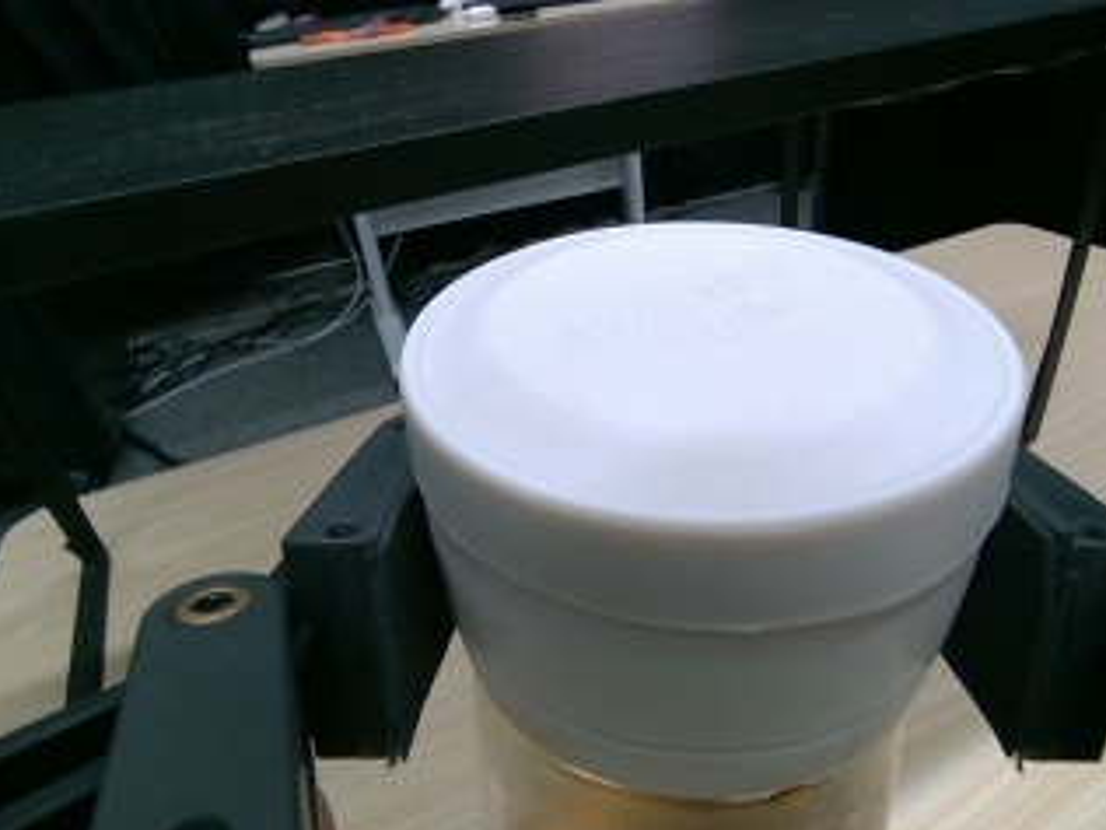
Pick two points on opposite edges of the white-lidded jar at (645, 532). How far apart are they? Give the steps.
Physical size ≈ 5.1 cm
Edges: (432, 532), (988, 532)
Size in the image = 988 − 432 = 556 px
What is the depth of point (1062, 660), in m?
0.072
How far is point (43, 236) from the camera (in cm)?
15.4
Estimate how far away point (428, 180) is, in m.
0.188
